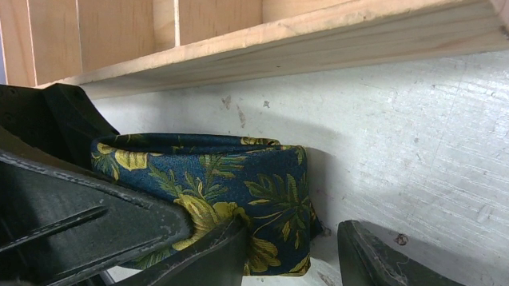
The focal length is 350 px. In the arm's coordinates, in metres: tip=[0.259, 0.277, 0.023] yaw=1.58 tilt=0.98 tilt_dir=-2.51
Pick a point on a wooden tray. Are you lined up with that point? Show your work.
Wooden tray: pixel (119, 43)
Where the gripper would land if lowered straight down: (292, 225)
Offset right in the image ≈ -0.139 m
Offset up in the image ≈ 0.097 m
Image right, in the arm's axes = (cos(yaw), sin(yaw)) = (cos(1.58), sin(1.58)) = (-0.009, 1.000)
Image up, in the arm's axes = (-sin(yaw), cos(yaw)) = (-1.000, -0.009)
Move = offset right * image right + offset up * image up = -0.139 * (-0.009, 1.000) + 0.097 * (-1.000, -0.009) = (-0.096, -0.140) m
Target = tip + move = (0.259, 0.277) + (-0.096, -0.140) = (0.163, 0.137) m
Distance to move = sqrt((-0.096)^2 + (-0.140)^2) = 0.170 m
Lined up (within 0.02 m)? 0.170 >= 0.02, so no
